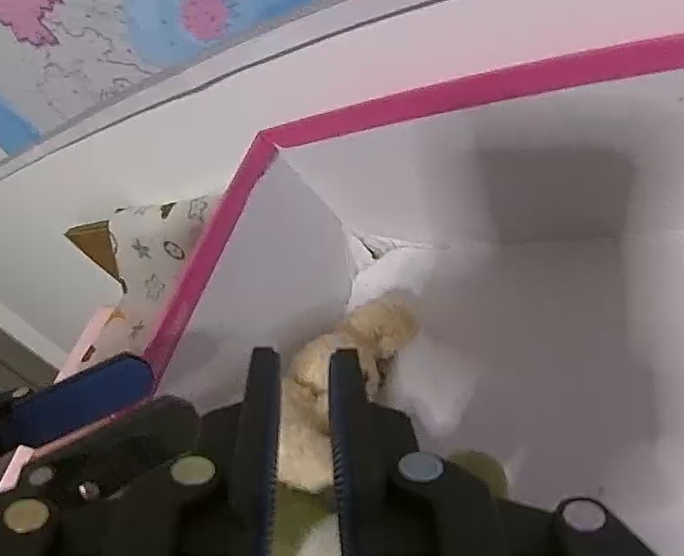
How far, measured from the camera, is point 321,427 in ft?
0.638

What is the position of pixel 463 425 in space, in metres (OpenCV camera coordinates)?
(0.054, 0.066, 0.230)

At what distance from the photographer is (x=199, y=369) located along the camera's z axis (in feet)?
0.727

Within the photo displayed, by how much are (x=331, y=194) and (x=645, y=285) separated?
162mm

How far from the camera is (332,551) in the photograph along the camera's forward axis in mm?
157

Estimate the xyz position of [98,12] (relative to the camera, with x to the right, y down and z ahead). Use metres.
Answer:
(-0.137, -0.149, 0.256)

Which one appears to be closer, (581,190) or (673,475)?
(673,475)

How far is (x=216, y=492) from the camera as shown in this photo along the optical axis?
78 millimetres

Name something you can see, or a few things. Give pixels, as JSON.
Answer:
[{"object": "rabbit", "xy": [366, 339]}]

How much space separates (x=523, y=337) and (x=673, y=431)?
0.277 ft

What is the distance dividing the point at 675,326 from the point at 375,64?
0.179m

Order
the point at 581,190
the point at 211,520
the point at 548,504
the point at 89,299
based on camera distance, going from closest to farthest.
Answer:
1. the point at 211,520
2. the point at 548,504
3. the point at 581,190
4. the point at 89,299

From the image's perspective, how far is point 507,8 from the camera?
0.615 feet

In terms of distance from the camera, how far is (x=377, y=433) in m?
0.092

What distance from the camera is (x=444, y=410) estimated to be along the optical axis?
0.781 ft

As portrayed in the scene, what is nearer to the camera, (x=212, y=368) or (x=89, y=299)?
(x=212, y=368)

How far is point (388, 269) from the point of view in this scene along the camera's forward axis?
0.992ft
